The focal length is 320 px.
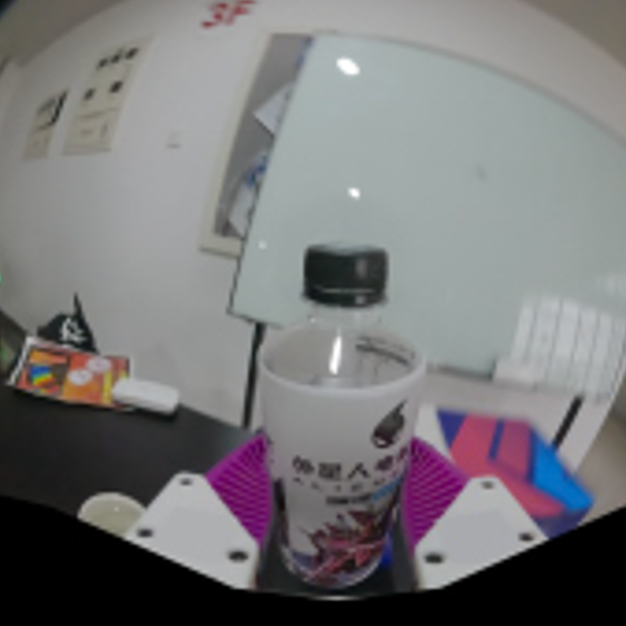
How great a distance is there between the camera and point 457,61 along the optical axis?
672 mm

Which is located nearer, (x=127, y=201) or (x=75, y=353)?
(x=75, y=353)

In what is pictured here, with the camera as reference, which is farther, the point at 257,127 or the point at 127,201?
the point at 127,201

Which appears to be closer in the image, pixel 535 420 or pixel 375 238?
pixel 375 238

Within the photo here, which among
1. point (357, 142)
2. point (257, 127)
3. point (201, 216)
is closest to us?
point (357, 142)

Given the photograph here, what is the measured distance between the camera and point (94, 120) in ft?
3.992

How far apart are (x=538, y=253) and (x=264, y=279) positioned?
73.1 cm

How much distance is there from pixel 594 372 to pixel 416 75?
1.049 m

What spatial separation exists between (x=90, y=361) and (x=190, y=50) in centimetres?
146.4

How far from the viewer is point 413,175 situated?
730 mm

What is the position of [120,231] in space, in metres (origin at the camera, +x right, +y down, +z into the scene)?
(-0.947, -0.387, 1.338)

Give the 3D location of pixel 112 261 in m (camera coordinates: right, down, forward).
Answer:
(-1.008, -0.251, 1.380)

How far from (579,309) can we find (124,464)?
1.112 meters

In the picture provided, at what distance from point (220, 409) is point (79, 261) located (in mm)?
1130

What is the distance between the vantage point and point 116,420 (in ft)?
1.509

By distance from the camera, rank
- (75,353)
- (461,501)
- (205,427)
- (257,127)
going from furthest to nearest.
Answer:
1. (257,127)
2. (75,353)
3. (205,427)
4. (461,501)

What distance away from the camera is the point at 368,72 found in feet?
2.353

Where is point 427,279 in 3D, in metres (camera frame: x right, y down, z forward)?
(0.278, -0.081, 0.752)

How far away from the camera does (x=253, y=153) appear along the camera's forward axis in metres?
1.140

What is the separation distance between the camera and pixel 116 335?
4.837 ft

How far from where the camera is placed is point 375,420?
0.095 meters

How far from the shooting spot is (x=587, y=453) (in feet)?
6.146

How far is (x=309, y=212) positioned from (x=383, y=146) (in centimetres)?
25.9
